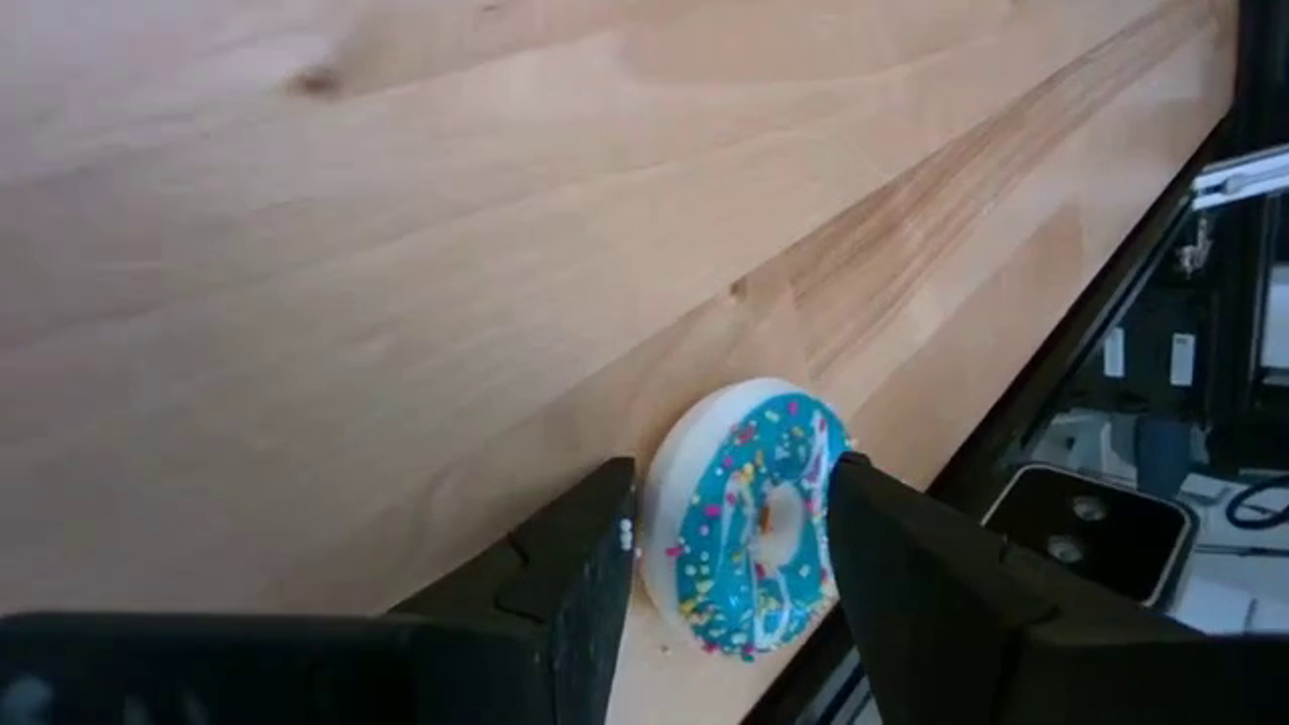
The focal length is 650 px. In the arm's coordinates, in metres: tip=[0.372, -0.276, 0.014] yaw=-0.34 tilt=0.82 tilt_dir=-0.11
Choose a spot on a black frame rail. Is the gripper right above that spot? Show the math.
Black frame rail: at (1128, 262)
Going straight down, the gripper lands at: (710, 483)
Error right in the image: about 0.295 m
Error up in the image: about 0.033 m
Image right, in the arm's axes = (cos(yaw), sin(yaw)) = (cos(-0.34), sin(-0.34)) = (0.943, -0.333)
Image up, in the arm's axes = (-sin(yaw), cos(yaw)) = (0.333, 0.943)
Move = error right * image right + error up * image up = 0.295 * (0.943, -0.333) + 0.033 * (0.333, 0.943) = (0.289, -0.067) m
New position = tip + move = (0.372, -0.276) + (0.289, -0.067) = (0.661, -0.343) m
Distance to move = sqrt(0.289^2 + (-0.067)^2) = 0.297 m
Lined up (within 0.02 m)? 0.297 >= 0.02, so no
